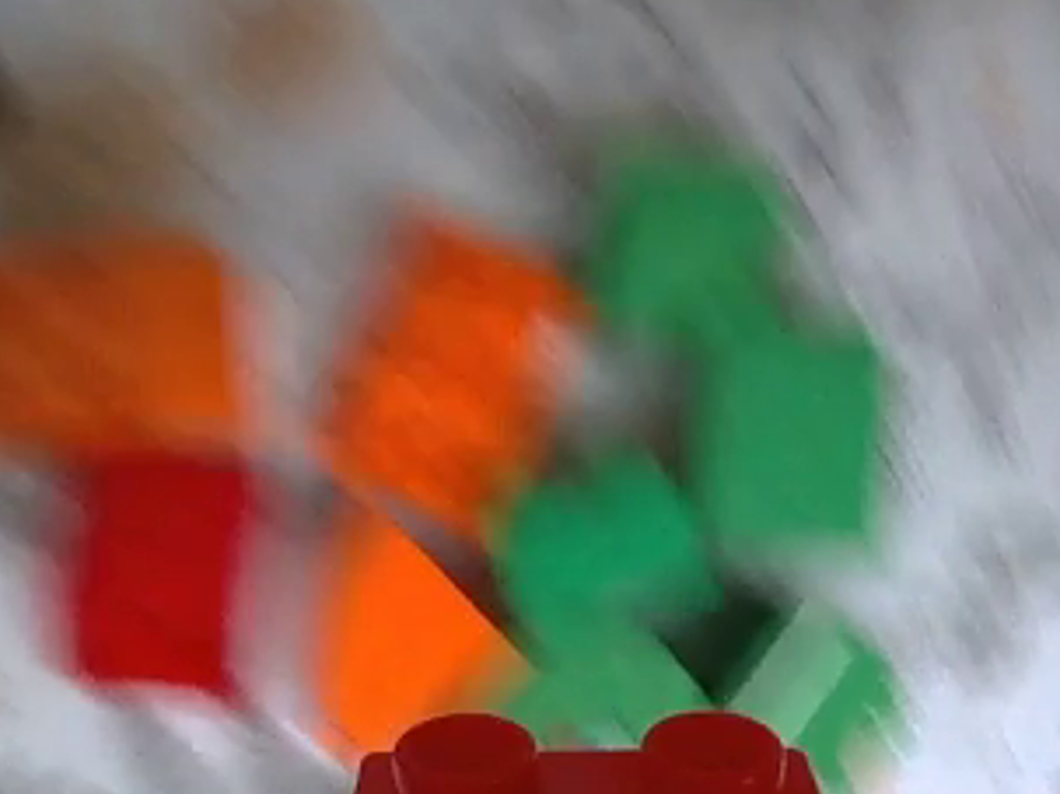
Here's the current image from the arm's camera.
Should the operator aim the camera further right or left to frame the small orange brick at x=85, y=348 in the middle? Answer: left
Is the green brick at x=785, y=428's center x pixel coordinate greater than the small orange brick at x=85, y=348's? Answer: yes
Looking at a transparency of this image from its reverse side, is the green brick at x=785, y=428 to the left or right? Answer: left
